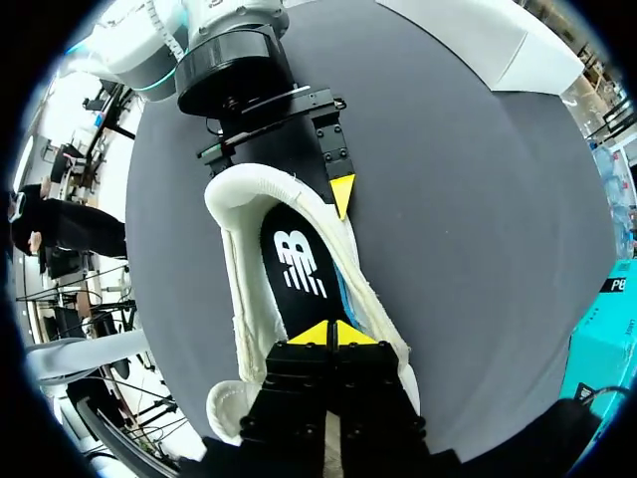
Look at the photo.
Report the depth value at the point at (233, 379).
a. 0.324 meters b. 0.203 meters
b
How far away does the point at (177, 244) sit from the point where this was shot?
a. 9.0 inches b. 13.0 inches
a
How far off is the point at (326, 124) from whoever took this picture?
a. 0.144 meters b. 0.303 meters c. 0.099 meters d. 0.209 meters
a
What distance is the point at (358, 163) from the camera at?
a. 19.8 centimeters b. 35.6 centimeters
a
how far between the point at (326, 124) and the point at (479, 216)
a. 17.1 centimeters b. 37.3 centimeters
a
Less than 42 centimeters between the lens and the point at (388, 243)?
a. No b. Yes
b
